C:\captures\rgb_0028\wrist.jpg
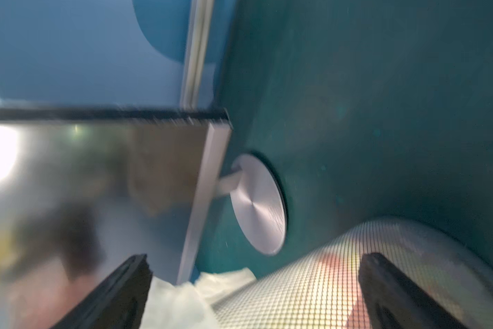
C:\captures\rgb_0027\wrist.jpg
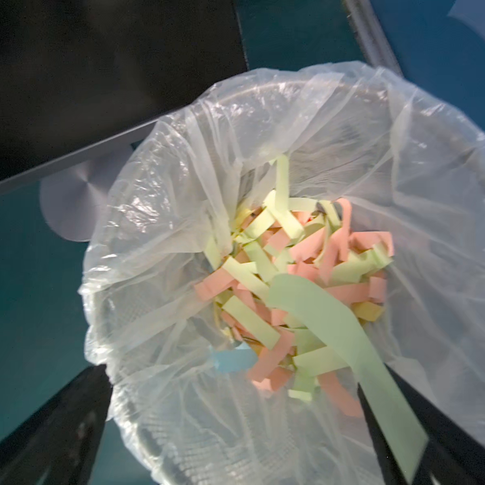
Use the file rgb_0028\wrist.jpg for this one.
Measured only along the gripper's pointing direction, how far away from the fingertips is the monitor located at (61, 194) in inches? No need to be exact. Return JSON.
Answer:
{"result_in": 3}
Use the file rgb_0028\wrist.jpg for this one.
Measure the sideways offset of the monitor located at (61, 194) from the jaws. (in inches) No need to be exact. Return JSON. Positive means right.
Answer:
{"right_in": -5}
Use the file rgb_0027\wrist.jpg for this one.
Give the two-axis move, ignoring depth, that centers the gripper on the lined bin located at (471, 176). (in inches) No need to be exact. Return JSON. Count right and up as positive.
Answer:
{"right_in": 5, "up_in": 2}
